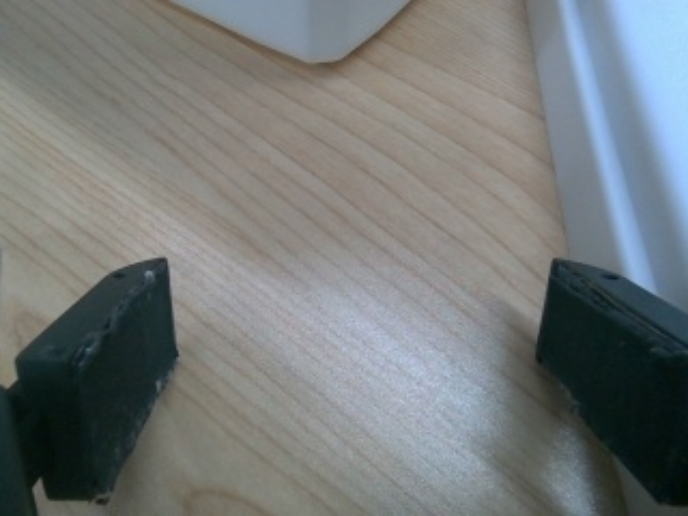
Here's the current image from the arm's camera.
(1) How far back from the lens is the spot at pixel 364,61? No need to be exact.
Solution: Roughly 149 mm.
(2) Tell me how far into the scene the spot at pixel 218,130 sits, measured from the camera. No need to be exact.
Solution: Somewhere near 133 mm.
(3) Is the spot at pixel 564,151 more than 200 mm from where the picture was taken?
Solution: nope
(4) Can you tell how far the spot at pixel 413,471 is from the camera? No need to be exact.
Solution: Looks like 93 mm.
